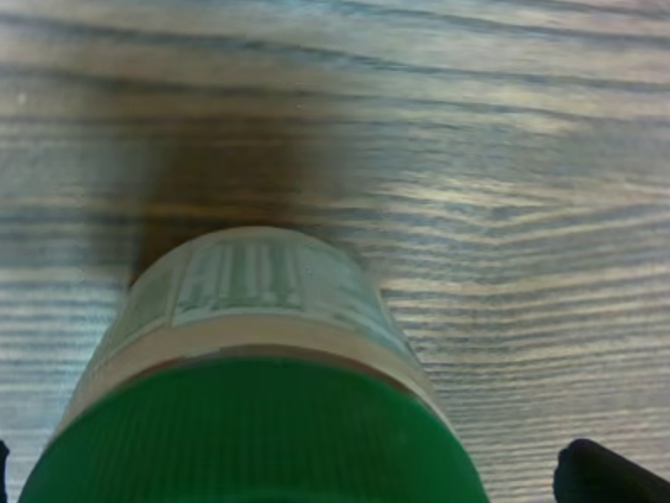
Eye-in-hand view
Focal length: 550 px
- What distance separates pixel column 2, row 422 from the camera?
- I'd estimate 5.2in.
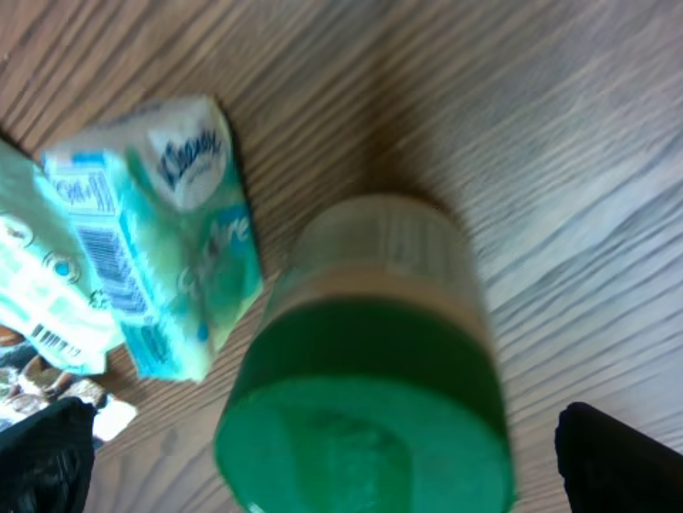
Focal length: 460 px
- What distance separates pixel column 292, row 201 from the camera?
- I'd estimate 6.3in.
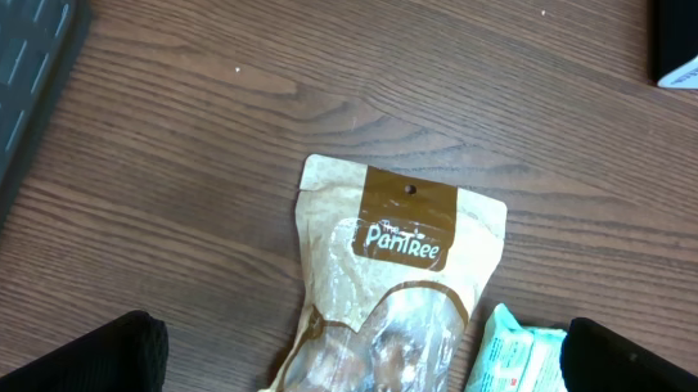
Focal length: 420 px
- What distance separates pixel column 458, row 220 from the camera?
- I'd estimate 11.6in.
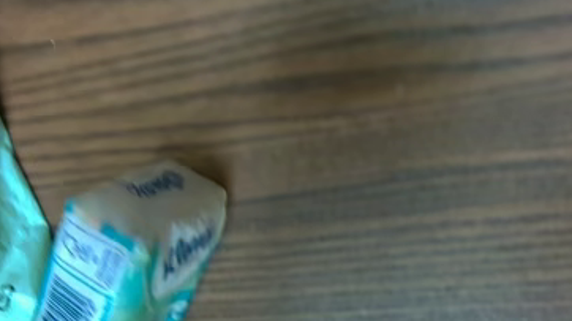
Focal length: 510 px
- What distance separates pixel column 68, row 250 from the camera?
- I'd estimate 4.6in.
